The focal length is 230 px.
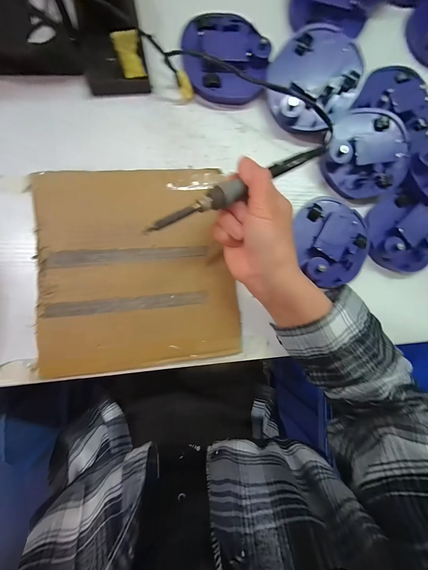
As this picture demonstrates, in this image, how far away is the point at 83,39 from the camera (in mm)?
260

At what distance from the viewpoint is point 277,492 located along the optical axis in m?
0.20

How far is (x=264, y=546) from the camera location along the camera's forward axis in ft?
0.55

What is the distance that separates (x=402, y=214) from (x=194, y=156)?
28.2 centimetres

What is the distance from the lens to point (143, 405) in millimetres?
378

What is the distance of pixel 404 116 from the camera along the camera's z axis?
1.007ft

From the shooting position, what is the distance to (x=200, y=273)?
0.893ft

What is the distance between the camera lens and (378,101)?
0.30m

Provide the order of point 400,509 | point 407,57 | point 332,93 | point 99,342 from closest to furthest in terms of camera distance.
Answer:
point 400,509 → point 99,342 → point 332,93 → point 407,57

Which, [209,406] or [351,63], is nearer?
[351,63]

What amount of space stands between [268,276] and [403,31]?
45.7 centimetres

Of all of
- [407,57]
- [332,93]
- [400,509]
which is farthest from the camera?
[407,57]

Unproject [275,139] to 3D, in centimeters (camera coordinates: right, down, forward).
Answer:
(8.0, -19.1, 30.1)

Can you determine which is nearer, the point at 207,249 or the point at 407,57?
the point at 207,249

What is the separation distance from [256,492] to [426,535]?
11.8cm

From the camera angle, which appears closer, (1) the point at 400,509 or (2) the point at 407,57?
(1) the point at 400,509

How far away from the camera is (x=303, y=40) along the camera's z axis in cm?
27.6

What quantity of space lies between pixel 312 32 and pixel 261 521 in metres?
0.50

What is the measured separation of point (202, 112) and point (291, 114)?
11.1 cm

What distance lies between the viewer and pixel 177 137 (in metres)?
0.28

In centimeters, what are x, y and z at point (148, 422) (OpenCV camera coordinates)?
(-9.9, 20.8, 34.7)

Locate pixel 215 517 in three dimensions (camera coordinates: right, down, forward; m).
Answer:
(0.001, 0.183, 0.180)

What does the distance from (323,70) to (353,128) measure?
0.249 ft
